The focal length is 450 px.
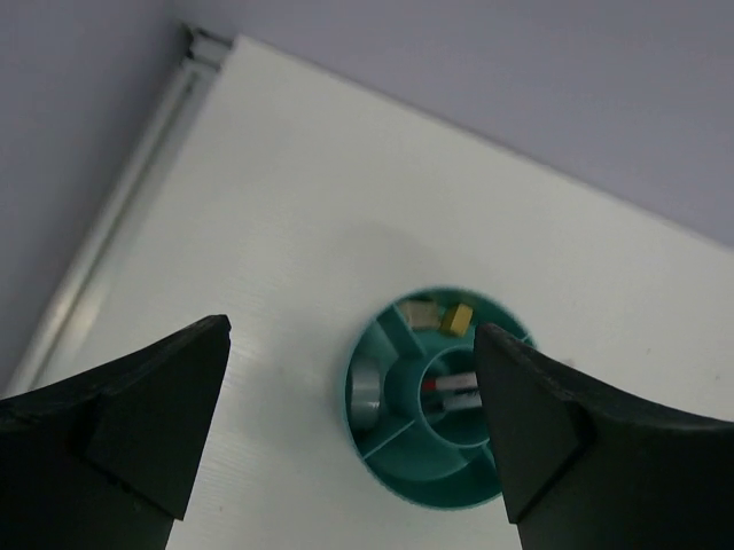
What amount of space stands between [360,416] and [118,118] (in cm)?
34.7

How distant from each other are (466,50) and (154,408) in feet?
1.201

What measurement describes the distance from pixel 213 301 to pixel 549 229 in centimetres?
33.0

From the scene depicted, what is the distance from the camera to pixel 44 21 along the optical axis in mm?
293

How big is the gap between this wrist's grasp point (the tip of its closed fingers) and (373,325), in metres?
0.176

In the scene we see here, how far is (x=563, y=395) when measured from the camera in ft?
0.272

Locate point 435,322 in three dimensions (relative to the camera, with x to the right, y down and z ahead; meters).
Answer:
(0.054, 0.034, 0.355)

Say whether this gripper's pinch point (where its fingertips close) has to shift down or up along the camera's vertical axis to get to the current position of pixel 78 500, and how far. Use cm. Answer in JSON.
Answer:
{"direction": "down", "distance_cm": 2.0}

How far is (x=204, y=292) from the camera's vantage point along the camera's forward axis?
38.0cm

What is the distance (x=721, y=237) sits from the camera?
1.575 ft

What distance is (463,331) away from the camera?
0.356 m

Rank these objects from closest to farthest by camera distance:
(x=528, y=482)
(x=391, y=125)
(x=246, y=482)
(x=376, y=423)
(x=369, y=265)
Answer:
(x=528, y=482) → (x=376, y=423) → (x=246, y=482) → (x=369, y=265) → (x=391, y=125)

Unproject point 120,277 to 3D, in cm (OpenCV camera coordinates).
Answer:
(-20.3, -0.1, 36.9)

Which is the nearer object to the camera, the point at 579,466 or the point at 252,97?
the point at 579,466

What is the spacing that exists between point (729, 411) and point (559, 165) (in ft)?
0.994

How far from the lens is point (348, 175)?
425mm

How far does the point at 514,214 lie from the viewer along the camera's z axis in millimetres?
449

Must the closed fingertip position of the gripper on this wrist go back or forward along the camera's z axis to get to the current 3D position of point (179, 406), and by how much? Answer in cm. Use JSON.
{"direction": "back", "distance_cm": 3.8}

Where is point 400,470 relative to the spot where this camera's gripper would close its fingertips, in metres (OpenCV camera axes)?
(0.032, 0.132, 0.199)

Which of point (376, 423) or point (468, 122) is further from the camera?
point (468, 122)

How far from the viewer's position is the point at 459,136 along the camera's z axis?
0.456m

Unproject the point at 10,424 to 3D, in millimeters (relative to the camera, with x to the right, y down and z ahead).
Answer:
(-49, 20, 61)

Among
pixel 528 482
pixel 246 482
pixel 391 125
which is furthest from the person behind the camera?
pixel 391 125

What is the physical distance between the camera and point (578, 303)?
0.443 metres

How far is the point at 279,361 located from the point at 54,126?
24.9 cm

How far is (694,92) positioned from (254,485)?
449 millimetres
